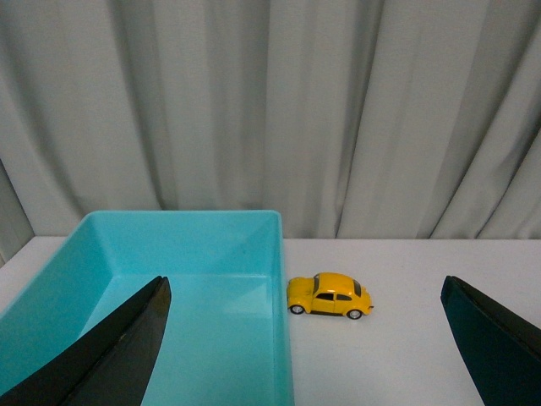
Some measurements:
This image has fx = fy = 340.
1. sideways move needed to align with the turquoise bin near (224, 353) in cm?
Left 5.9 centimeters.
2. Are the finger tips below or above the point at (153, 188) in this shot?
Below.
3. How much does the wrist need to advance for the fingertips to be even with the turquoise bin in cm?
16.2 centimeters.
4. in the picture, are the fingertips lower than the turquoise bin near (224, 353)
No.
